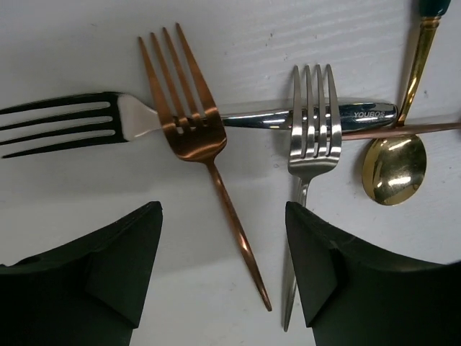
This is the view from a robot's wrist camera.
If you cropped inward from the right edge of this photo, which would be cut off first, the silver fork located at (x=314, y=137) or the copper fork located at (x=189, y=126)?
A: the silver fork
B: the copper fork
A
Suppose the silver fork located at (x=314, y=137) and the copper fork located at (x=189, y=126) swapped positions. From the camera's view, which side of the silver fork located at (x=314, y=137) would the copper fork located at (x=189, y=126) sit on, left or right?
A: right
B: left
A
